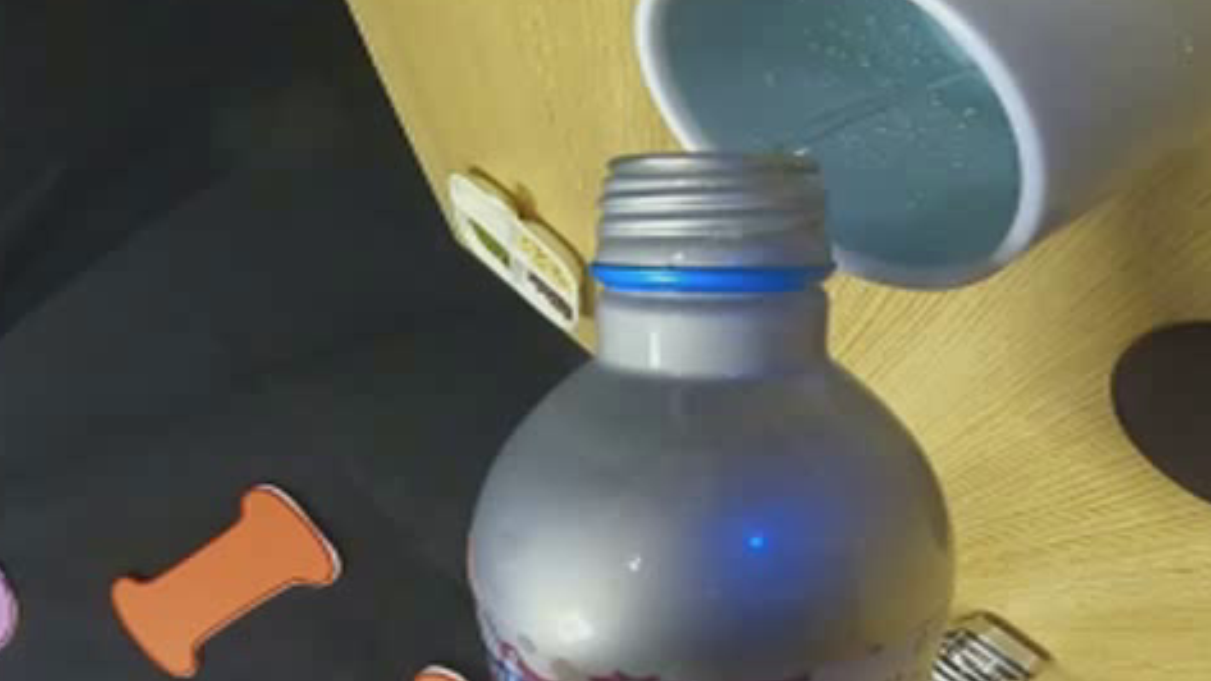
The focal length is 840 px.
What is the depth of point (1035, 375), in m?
0.238
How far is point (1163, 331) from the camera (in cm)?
17.8
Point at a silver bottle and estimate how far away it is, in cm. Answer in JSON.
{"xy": [713, 544], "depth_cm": 8.9}
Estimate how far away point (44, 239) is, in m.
0.634
